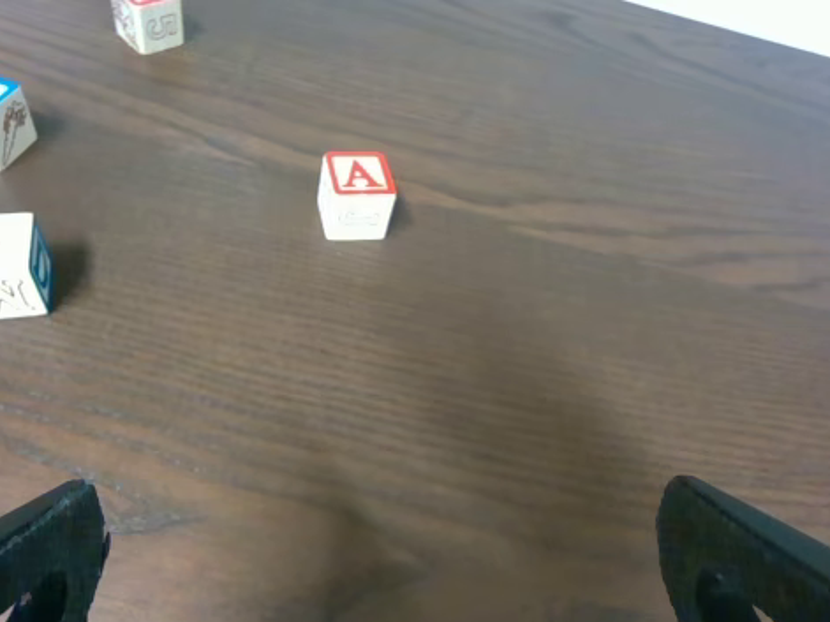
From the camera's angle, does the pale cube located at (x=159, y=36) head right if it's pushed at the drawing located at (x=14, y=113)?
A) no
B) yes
A
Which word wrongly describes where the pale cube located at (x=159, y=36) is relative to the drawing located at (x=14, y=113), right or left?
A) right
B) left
B
